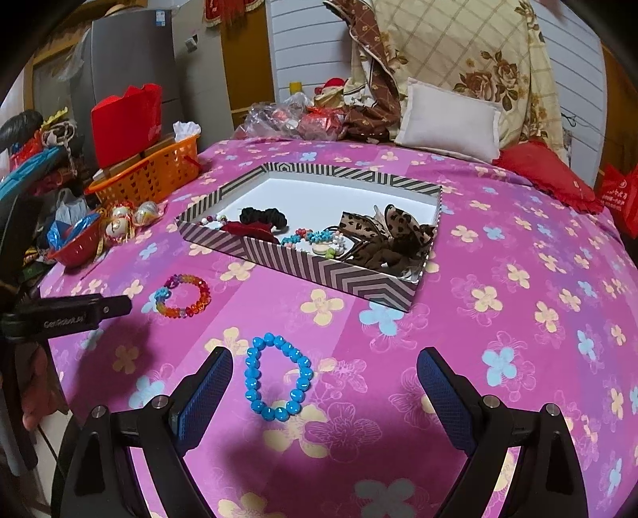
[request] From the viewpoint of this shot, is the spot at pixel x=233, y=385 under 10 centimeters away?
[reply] No
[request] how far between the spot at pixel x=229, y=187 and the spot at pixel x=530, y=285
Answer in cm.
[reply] ~46.2 centimeters
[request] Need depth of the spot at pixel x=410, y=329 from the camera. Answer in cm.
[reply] ~19.2 centimeters
